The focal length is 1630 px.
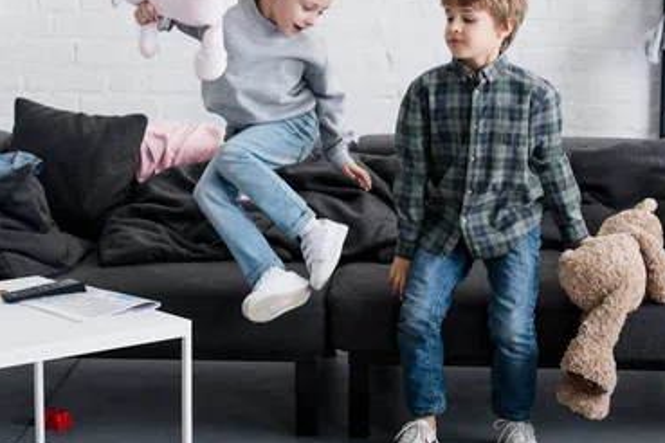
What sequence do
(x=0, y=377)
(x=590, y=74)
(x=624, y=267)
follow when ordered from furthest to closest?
1. (x=590, y=74)
2. (x=0, y=377)
3. (x=624, y=267)

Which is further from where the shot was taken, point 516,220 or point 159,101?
point 159,101

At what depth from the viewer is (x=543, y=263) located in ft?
12.9

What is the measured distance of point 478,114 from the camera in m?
3.64

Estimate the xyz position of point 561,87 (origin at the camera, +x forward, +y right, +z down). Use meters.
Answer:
(5.30, 0.74, -0.44)

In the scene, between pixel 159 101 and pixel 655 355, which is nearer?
pixel 655 355

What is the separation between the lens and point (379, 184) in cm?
427

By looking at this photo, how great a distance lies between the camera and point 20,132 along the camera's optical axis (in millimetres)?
4355

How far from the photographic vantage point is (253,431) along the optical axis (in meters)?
3.83

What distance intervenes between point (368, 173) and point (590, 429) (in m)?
0.87

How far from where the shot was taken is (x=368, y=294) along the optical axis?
147 inches

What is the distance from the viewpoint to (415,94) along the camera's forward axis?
3.72 metres

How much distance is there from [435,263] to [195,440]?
691 millimetres

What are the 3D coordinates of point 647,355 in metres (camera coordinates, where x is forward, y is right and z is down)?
(3.70, 0.72, 0.31)

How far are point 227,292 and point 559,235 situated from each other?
90 cm

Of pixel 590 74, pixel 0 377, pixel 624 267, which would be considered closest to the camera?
pixel 624 267

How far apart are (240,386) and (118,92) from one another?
1.49 meters

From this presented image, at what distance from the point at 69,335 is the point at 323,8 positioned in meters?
1.12

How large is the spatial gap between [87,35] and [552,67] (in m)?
1.52

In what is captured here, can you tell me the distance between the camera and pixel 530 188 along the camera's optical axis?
12.1ft

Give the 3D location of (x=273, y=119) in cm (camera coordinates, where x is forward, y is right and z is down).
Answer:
(391, -14, -24)

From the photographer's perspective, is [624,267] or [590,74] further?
[590,74]

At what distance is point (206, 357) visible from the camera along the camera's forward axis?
3.84 m
